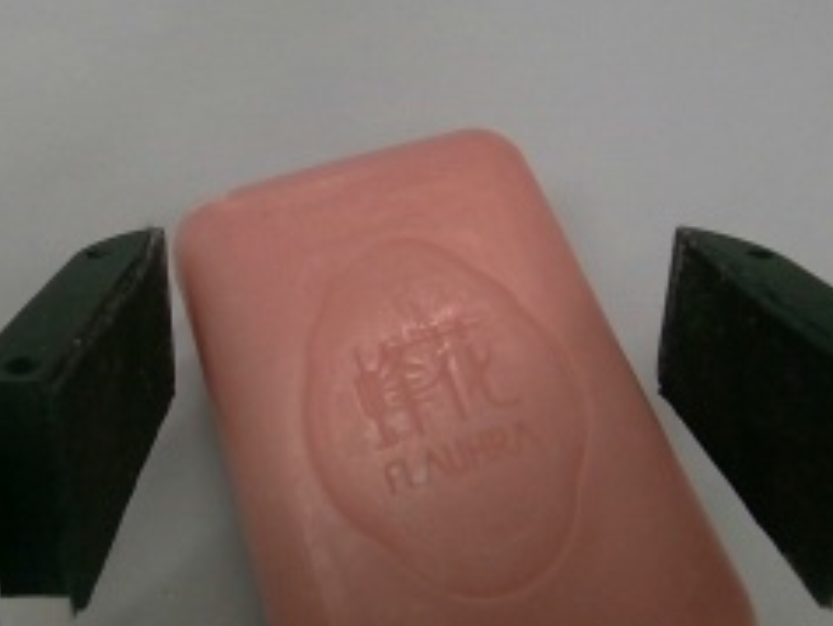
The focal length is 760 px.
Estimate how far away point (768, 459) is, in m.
0.08
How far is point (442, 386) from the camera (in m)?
0.09
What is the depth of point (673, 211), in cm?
13.4
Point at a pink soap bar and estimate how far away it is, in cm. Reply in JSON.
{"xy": [474, 512], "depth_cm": 8.3}
